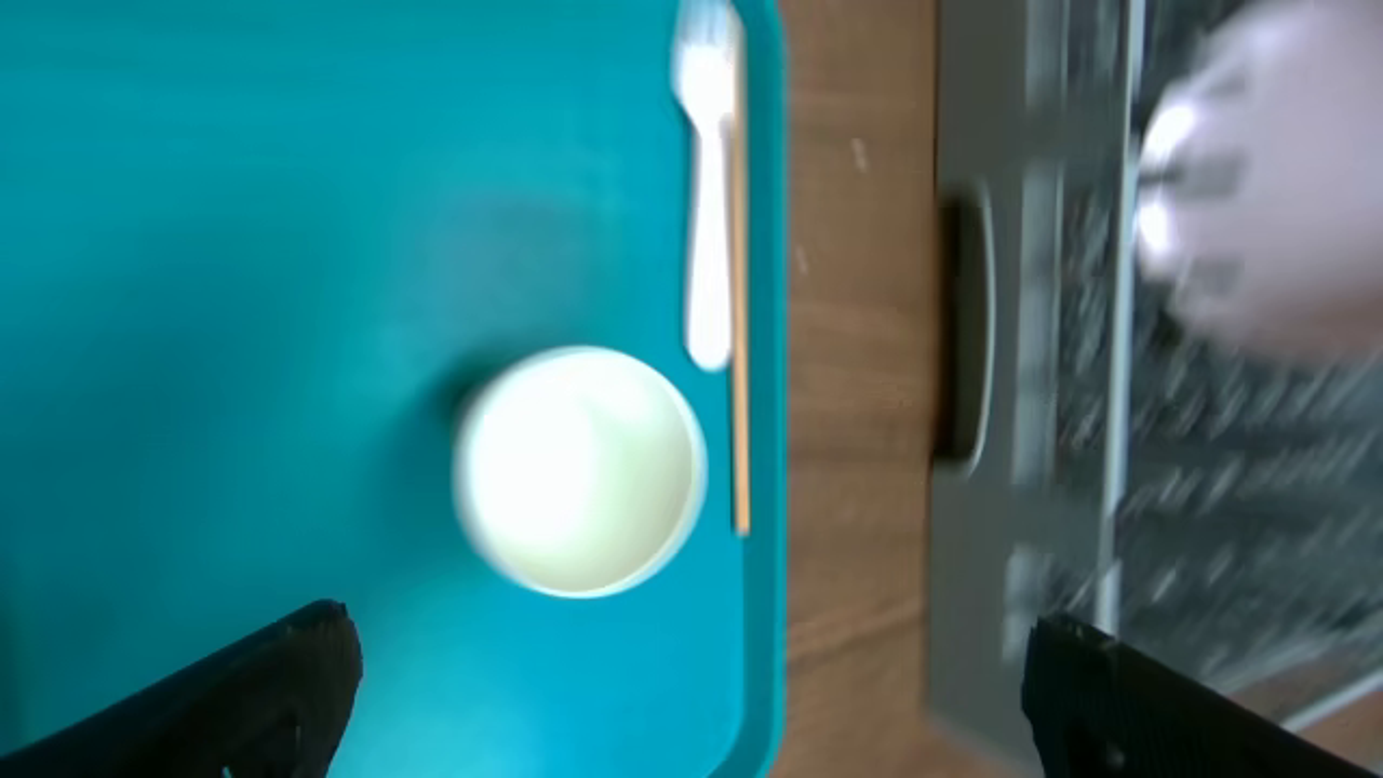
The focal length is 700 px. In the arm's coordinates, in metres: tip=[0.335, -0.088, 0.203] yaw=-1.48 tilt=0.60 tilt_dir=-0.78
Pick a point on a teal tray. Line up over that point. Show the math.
Teal tray: pixel (342, 195)
Going straight down, the gripper lands at: (448, 438)
Error right in the image ≈ -0.036 m
Error up in the image ≈ 0.092 m
Image right, in the arm's axes = (cos(yaw), sin(yaw)) = (cos(-1.48), sin(-1.48)) = (0.091, -0.996)
Image up, in the arm's axes = (-sin(yaw), cos(yaw)) = (0.996, 0.091)
Move = error right × image right + error up × image up = -0.036 × (0.091, -0.996) + 0.092 × (0.996, 0.091) = (0.088, 0.044) m
New position = tip + move = (0.335, -0.088) + (0.088, 0.044) = (0.423, -0.044) m
Length of the move = √(0.088² + 0.044²) = 0.098 m
Already lined up (within 0.02 m)? 0.098 ≥ 0.02, so no
